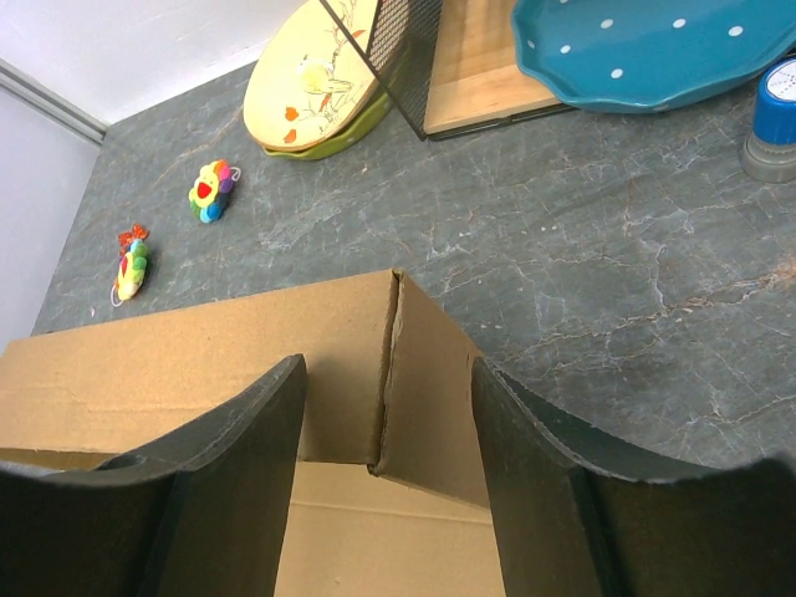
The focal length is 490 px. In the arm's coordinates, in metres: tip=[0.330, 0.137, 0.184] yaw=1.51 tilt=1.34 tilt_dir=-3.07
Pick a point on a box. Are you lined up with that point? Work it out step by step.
Box: pixel (92, 392)
Spot straight below the gripper: (389, 367)
Offset right in the image ≈ -0.142 m
Offset up in the image ≈ 0.009 m, after correcting for the viewing angle (in raw pixels, the point is below the landing spot)
Image right, in the arm's axes = (cos(yaw), sin(yaw)) = (cos(1.51), sin(1.51)) = (0.061, 0.998)
Image up, in the arm's axes = (-sin(yaw), cos(yaw)) = (-0.998, 0.061)
Move = offset right × image right + offset up × image up = -0.142 × (0.061, 0.998) + 0.009 × (-0.998, 0.061) = (-0.018, -0.141) m
Goal = tip + move = (0.330, 0.137) + (-0.018, -0.141) = (0.312, -0.004) m
Distance to move = √((-0.018)² + (-0.141)²) = 0.142 m
Lined up (within 0.02 m)? 0.142 ≥ 0.02, so no
